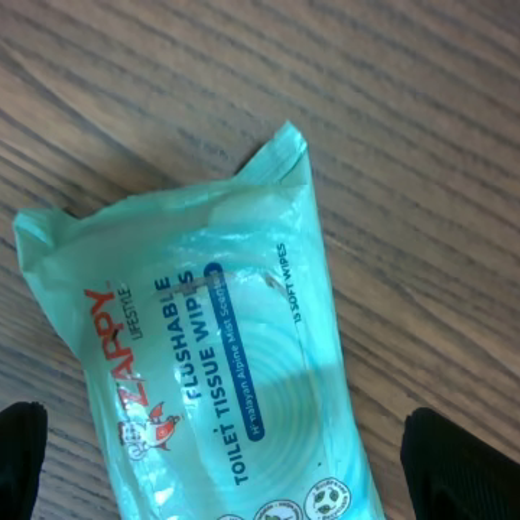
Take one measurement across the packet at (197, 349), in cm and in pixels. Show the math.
Real span ≈ 6.6 cm
Edge pixels: (85, 373), (334, 321)
Span in the image = sqrt((334 - 85)^2 + (373 - 321)^2) = 254 px
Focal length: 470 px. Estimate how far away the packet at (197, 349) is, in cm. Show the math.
Distance from the camera = focal length * real span / span in the image = 470 * 6.6 / 254 = 12.2 cm
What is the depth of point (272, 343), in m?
0.120
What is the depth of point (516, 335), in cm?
16.1
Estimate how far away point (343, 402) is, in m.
0.130
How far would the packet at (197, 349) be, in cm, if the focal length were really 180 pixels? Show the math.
Distance from the camera = focal length * real span / span in the image = 180 * 6.6 / 254 = 4.7 cm
